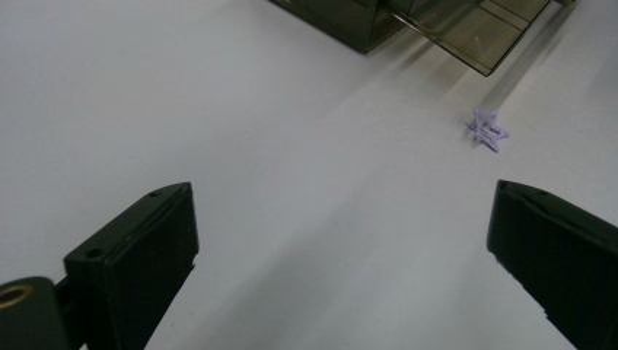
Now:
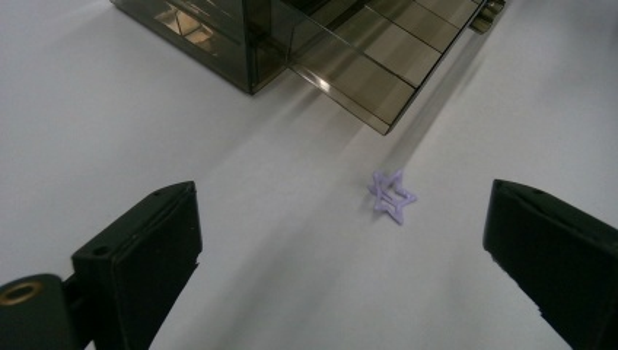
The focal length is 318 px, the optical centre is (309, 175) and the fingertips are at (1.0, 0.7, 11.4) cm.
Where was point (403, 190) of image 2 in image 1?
[496, 127]
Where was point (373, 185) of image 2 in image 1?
[473, 119]
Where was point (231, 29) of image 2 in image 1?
out of view
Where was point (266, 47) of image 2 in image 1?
[386, 9]
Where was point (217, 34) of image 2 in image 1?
[346, 1]
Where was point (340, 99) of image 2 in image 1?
[449, 48]
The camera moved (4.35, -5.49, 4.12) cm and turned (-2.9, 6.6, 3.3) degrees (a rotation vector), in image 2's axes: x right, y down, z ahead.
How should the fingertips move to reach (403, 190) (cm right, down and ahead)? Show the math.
In image 1: (496, 127)
Lens distortion: small
With the camera's turn undone = (496, 127) rotated by (2.9, -6.6, -3.3) degrees = (448, 104)
Parallax in y = 104 - 190 = -86 px
Pixels from centre = 104 - 175 = -71 px
Depth = (focal length · move down - pixels from centre · move ahead) / parallax = (318 · (-5.49) - (-71) · 4.12) / (-86) = (-1745.82 - (-292.52)) / (-86) = -1453.3 / (-86) = 16.9 cm
Right of the camera = (x - centre x) · depth / focal length = (403 - 309) · 16.9 / 318 = 5.0 cm
Down from the camera = (y - centre y) · depth / focal length = (190 - 175) · 16.9 / 318 = 0.8 cm
From the fingertips = (right, down, depth) - fingertips = (5.0, 0.8, 16.9) - (1.0, 0.7, 11.4) = (4.0, 0.1, 5.5) cm
Would the fingertips close on that exact spot? no
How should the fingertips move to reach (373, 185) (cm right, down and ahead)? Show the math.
In image 1: (473, 119)
Lens distortion: small
With the camera's turn undone = (473, 119) rotated by (2.9, -6.6, -3.3) degrees = (427, 97)
Parallax in y = 97 - 185 = -88 px
Pixels from centre = 97 - 175 = -78 px
Depth = (focal length · move down - pixels from centre · move ahead) / parallax = (318 · (-5.49) - (-78) · 4.12) / (-88) = (-1745.82 - (-321.36)) / (-88) = -1424.46 / (-88) = 16.2 cm
Right of the camera = (x - centre x) · depth / focal length = (373 - 309) · 16.2 / 318 = 3.3 cm
Down from the camera = (y - centre y) · depth / focal length = (185 - 175) · 16.2 / 318 = 0.5 cm
From the fingertips = (right, down, depth) - fingertips = (3.3, 0.5, 16.2) - (1.0, 0.7, 11.4) = (2.3, -0.2, 4.8) cm
Would the fingertips close on that exact spot? no
